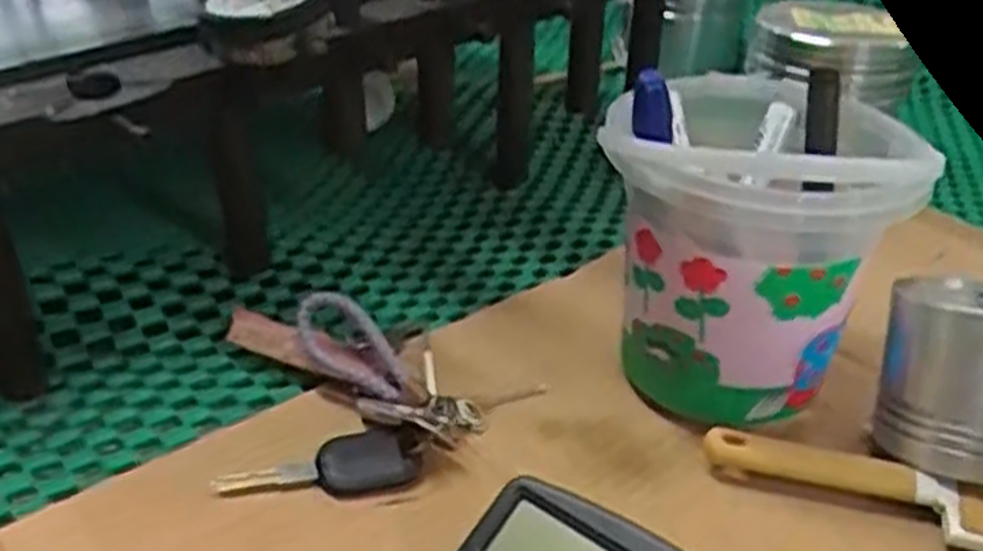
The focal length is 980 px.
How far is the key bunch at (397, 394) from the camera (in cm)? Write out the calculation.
Opposite edges: (211, 485), (544, 390)
True size ≈ 15.1 cm
Size in the image = √((544 - 211)² + (485 - 390)²) = 346 px
Depth = focal length × true size / size in the image = 980 × 15.1 / 346 = 42.8 cm
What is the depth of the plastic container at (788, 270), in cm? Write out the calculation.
Opposite edges: (763, 75), (763, 423)
True size ≈ 15.6 cm
Size in the image = 423 - 75 = 348 px
Depth = focal length × true size / size in the image = 980 × 15.6 / 348 = 43.9 cm
